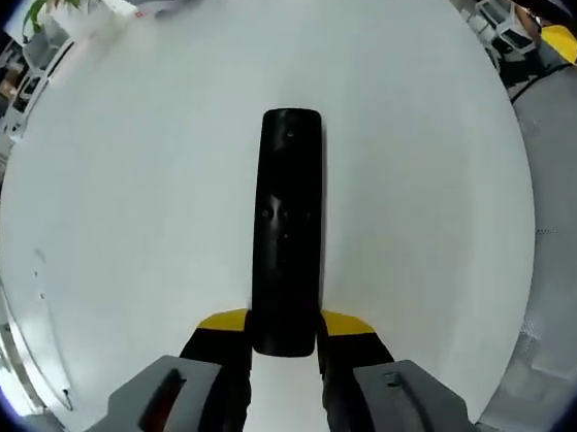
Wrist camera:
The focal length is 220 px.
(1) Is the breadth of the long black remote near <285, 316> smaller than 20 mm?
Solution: No.
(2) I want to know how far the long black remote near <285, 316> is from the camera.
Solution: Around 11.1 cm.
